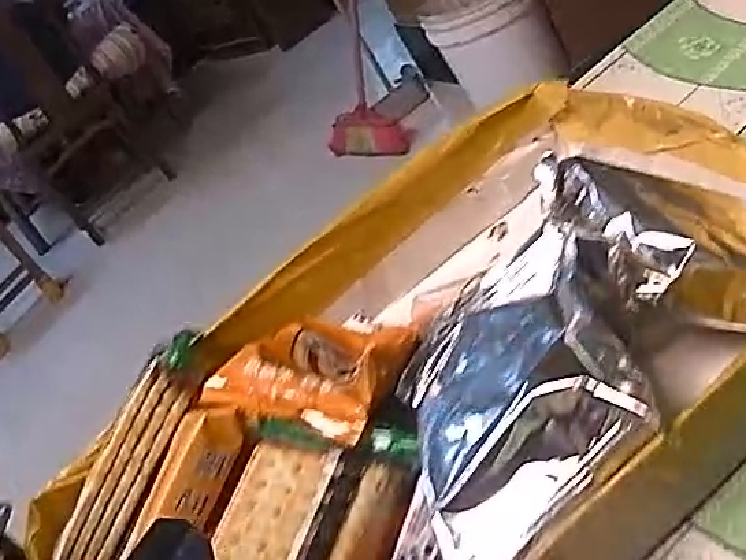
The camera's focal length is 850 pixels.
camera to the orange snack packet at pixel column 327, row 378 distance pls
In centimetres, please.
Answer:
approx. 28.4 cm
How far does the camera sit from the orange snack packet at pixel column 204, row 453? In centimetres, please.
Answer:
approx. 26.3 cm
